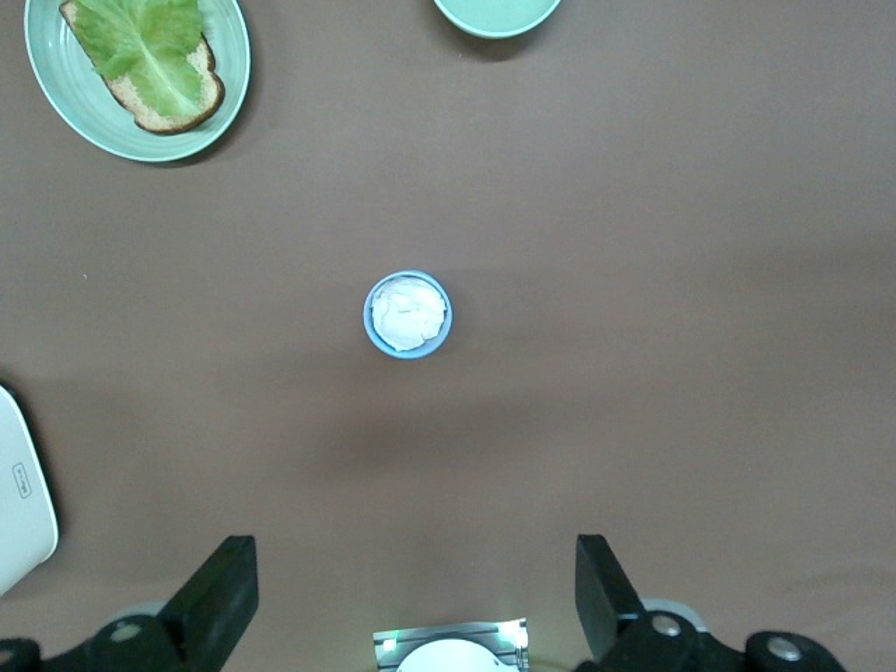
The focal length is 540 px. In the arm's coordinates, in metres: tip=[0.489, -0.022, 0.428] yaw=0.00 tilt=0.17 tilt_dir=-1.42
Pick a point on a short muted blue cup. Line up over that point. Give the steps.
Short muted blue cup: pixel (430, 346)
Where the gripper would land: (430, 309)
Error right in the picture ≈ -0.001 m
Error up in the picture ≈ -0.030 m
Picture right, in the arm's axes = (cos(yaw), sin(yaw)) = (cos(0.00), sin(0.00)) = (1.000, 0.000)
Picture up, in the arm's axes = (-sin(yaw), cos(yaw)) = (0.000, 1.000)
Move = error right × picture right + error up × picture up = -0.001 × (1.000, 0.000) + (-0.030) × (0.000, 1.000) = (-0.001, -0.030) m
Target = tip + move = (0.489, -0.022) + (-0.001, -0.030) = (0.488, -0.052) m
Distance to move = √((-0.001)² + (-0.030)²) = 0.030 m
Lined up before moving (within 0.02 m)? 0.030 ≥ 0.02, so no
